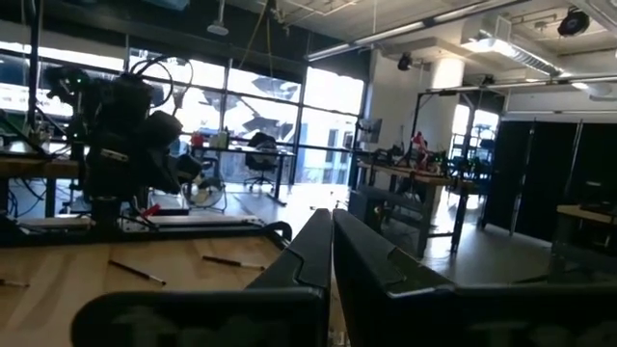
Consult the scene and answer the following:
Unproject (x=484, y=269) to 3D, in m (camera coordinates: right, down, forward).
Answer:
(1.780, 0.984, 3.111)

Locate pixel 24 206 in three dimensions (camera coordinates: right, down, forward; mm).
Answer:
(-1679, 214, 1850)

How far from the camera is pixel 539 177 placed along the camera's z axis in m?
4.10

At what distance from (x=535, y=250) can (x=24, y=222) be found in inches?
192.41

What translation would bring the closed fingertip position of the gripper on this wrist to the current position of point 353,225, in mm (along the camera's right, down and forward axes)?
(3, -3, -19)

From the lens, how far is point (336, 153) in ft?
17.64

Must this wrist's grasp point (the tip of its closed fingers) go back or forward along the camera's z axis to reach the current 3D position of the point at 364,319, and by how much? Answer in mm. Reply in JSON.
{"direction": "back", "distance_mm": 38}

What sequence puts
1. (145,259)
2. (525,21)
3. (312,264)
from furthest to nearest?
(525,21) > (145,259) > (312,264)

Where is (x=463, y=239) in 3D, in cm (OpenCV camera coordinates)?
(203.6, 89.0, 405.2)

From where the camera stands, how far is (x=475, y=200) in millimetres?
4861

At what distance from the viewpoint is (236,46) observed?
4.68 meters

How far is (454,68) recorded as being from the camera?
5.12 m

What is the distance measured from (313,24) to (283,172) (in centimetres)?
238.6

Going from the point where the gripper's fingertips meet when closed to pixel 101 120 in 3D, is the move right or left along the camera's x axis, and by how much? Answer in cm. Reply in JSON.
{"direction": "left", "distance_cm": 35.8}

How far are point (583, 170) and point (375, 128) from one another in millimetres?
2543

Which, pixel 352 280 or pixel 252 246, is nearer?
pixel 352 280

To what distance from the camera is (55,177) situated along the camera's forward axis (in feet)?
4.63

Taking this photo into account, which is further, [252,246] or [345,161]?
[345,161]

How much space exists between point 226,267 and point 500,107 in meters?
5.73

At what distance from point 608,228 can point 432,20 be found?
2.86 meters

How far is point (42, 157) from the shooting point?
144.4cm

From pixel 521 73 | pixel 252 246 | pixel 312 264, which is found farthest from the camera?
pixel 521 73

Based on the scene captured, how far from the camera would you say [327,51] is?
5.09 meters

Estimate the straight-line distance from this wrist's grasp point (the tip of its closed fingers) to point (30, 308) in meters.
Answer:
0.52

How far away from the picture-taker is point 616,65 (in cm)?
428.8

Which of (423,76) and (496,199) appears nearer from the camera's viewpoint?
(496,199)

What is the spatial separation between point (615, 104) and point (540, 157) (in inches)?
58.84
